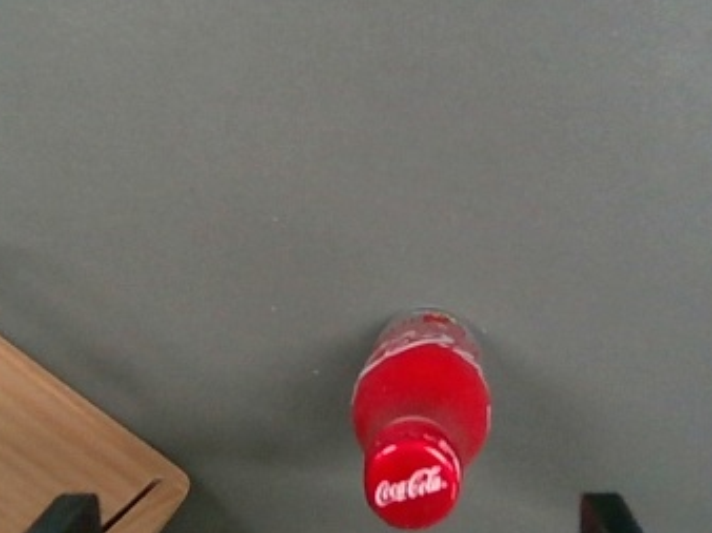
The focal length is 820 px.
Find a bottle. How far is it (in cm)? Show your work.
Position in the image: (422, 397)
Opposite edges: (352, 419), (489, 419)
Size in the image = 489 - 352 = 137 px
Physical size ≈ 4.9 cm
Depth = focal length × physical size / size in the image = 820 × 4.9 / 137 = 29.3 cm
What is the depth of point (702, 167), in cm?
40.0
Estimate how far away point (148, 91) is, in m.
0.413
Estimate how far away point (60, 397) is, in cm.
40.3
